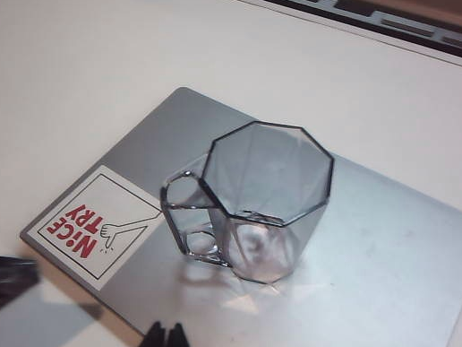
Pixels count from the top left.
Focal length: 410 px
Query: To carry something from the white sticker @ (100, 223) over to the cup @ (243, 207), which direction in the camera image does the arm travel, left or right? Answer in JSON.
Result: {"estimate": "right"}
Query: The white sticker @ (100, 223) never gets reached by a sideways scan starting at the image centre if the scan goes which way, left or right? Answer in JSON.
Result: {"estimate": "right"}
